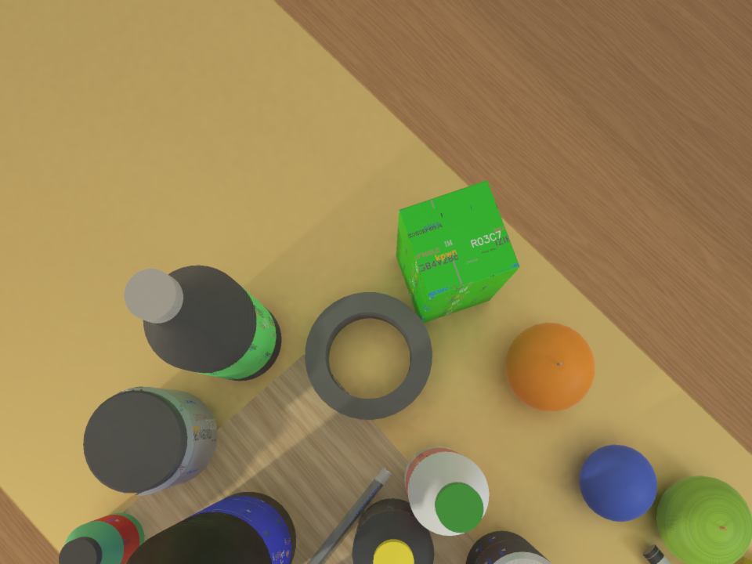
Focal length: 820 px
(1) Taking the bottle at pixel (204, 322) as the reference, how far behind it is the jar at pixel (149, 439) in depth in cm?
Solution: 9.8 centimetres
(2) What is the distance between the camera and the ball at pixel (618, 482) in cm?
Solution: 68.1 centimetres
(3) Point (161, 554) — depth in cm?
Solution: 49.3 centimetres
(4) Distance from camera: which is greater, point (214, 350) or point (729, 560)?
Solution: point (729, 560)
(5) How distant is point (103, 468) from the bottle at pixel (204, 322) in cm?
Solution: 18.1 centimetres
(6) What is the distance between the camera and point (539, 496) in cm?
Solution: 74.3 centimetres
